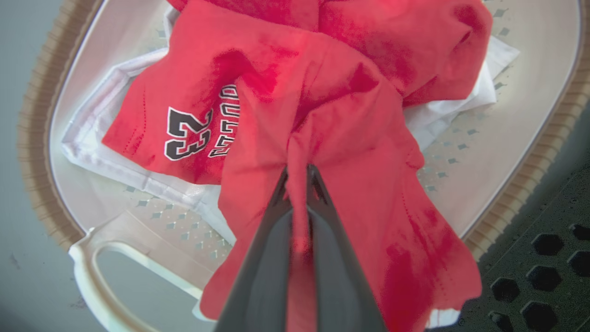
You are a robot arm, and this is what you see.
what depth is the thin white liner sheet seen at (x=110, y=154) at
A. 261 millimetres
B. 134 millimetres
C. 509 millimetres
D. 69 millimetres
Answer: B
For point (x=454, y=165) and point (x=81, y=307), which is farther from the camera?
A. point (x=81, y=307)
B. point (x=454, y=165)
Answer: A
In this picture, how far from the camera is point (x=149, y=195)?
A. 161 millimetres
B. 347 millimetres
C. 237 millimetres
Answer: A
